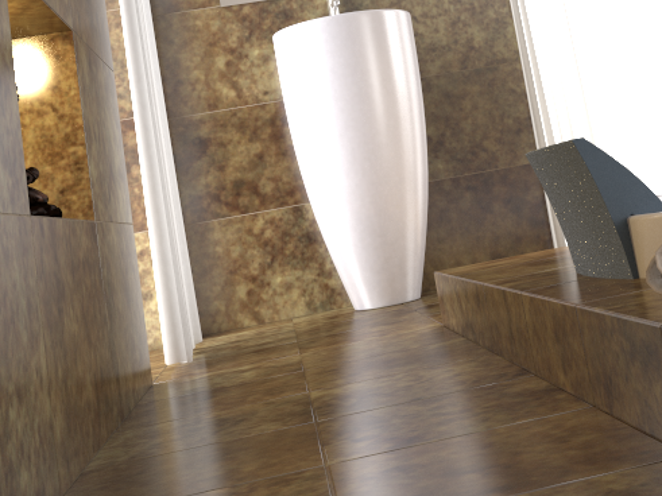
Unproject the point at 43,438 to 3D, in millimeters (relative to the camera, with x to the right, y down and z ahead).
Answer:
(-349, 222, 1567)

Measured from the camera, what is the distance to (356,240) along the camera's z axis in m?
3.67

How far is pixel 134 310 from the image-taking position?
2.63 metres

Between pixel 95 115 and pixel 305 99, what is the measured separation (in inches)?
52.7

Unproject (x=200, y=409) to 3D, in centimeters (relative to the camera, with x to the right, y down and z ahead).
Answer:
(-23, 27, 222)

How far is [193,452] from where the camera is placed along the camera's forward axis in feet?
5.83

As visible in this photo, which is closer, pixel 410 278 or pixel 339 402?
pixel 339 402

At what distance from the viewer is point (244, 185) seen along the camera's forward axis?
4011 millimetres

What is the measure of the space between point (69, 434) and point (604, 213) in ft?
2.63

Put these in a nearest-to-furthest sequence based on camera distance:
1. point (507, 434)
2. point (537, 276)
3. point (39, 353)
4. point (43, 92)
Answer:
point (507, 434) < point (39, 353) < point (537, 276) < point (43, 92)

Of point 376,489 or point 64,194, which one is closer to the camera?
point 376,489

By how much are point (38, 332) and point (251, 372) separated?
107 cm

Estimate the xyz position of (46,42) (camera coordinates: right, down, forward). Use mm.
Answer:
(-533, -382, 2204)

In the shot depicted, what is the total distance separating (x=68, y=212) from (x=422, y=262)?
1.74m

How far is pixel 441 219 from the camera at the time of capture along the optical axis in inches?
159

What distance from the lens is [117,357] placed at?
7.55 ft

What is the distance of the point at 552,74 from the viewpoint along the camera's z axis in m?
4.01

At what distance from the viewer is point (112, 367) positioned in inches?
87.3

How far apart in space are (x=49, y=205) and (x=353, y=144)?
1.82 meters

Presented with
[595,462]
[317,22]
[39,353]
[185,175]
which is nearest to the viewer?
[595,462]

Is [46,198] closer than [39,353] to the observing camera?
No

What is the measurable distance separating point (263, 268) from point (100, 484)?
7.73 feet

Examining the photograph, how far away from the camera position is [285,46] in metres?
3.68
